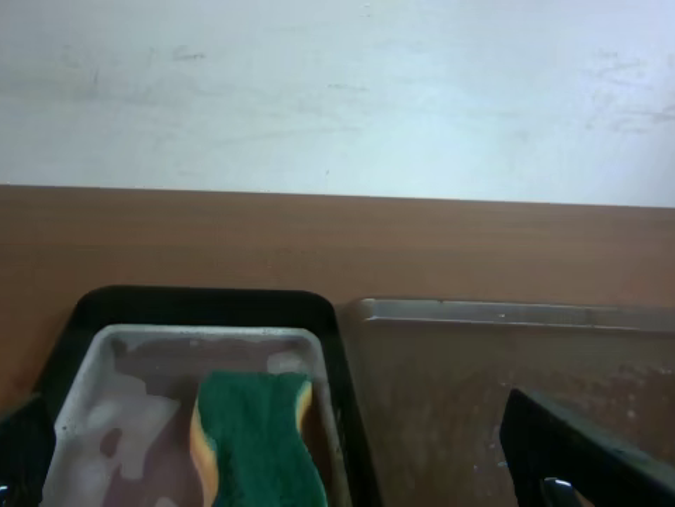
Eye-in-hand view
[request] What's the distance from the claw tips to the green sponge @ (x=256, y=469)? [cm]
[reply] 15.5 centimetres.
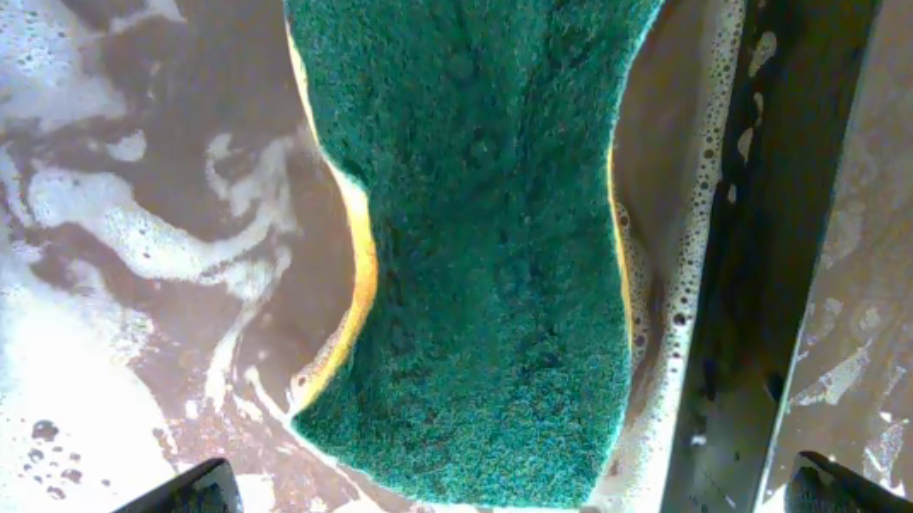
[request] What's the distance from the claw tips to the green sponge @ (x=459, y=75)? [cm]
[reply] 6.9 centimetres.
